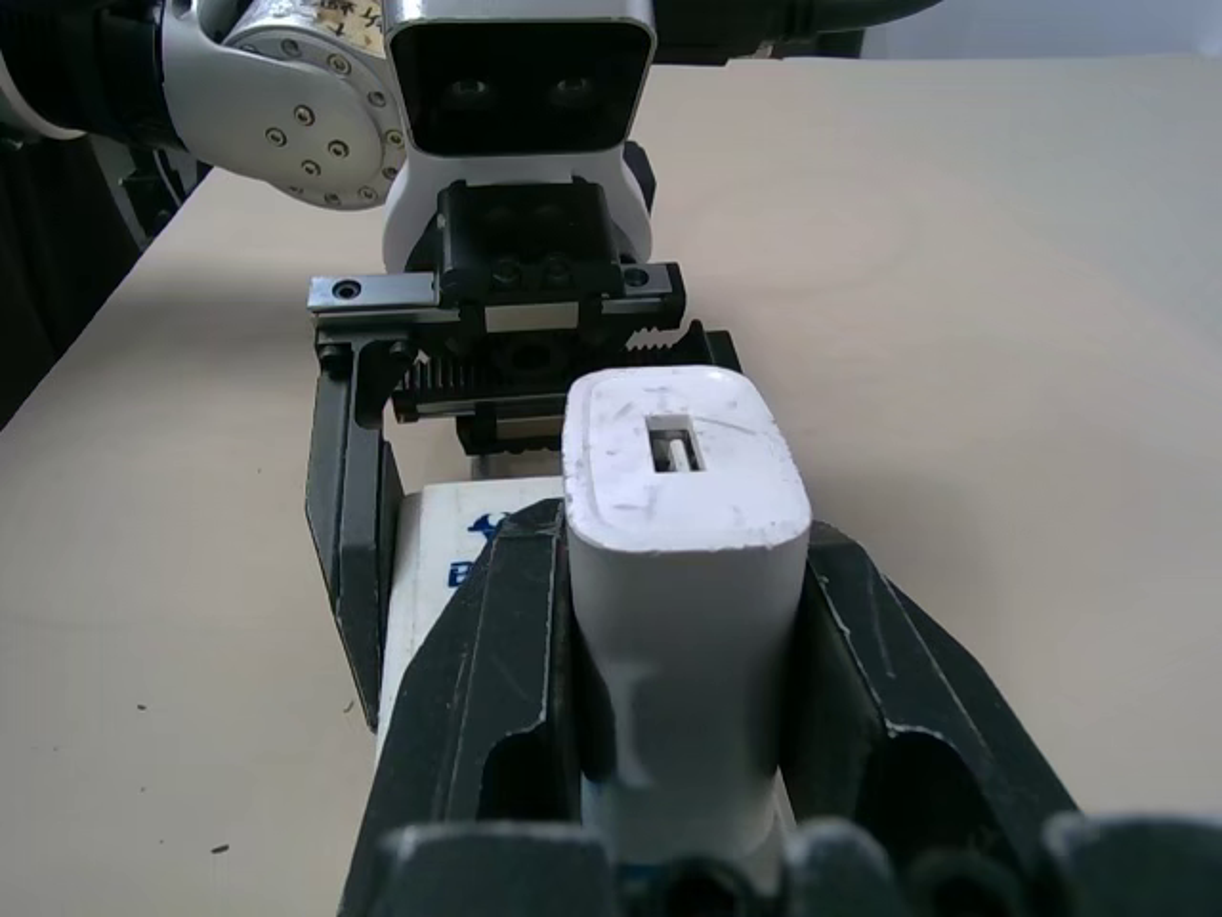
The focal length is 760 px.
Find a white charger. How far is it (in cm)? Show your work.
Pixel: (684, 495)
Edges: (577, 620), (795, 610)
Apparent span = √((795 - 577)² + (620 - 610)²) = 218 px
Actual span ≈ 2.0 cm
Distance = focal length × actual span / apparent span = 760 × 2.0 / 218 = 7.0 cm
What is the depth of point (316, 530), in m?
0.126
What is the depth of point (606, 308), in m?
0.150
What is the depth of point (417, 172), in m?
0.155
